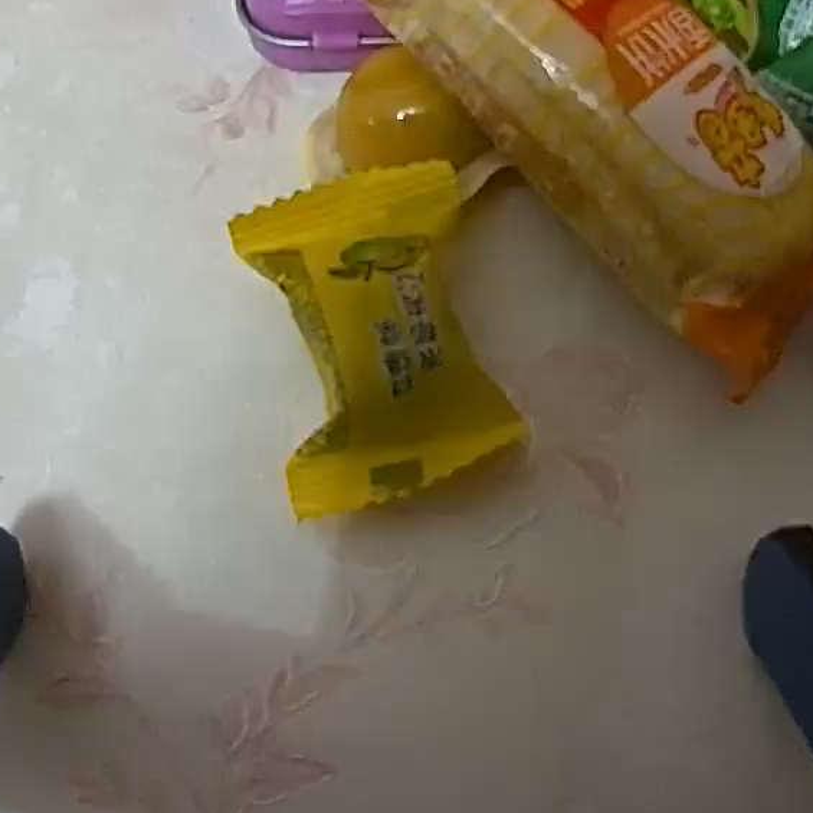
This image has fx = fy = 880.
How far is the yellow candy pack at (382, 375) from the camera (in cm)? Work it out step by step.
Real size ≈ 4.6 cm
Endpoints: (329, 183), (415, 490)
Size in the image = √((415 - 329)² + (490 - 183)²) = 319 px
Distance from the camera = focal length × real size / size in the image = 880 × 4.6 / 319 = 12.7 cm
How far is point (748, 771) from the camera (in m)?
0.10
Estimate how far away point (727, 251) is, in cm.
11.3
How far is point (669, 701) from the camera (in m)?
0.10
